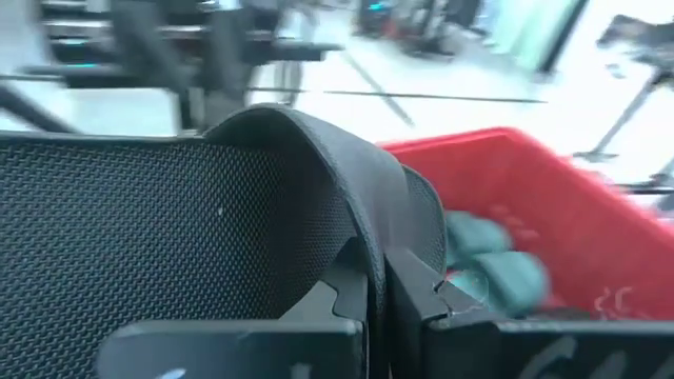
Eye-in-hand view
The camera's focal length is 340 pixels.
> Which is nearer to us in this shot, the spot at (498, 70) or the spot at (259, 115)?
the spot at (259, 115)
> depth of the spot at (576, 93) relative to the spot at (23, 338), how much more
4.69 meters
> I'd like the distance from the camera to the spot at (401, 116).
3.11 meters
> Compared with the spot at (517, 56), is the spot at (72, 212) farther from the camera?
no
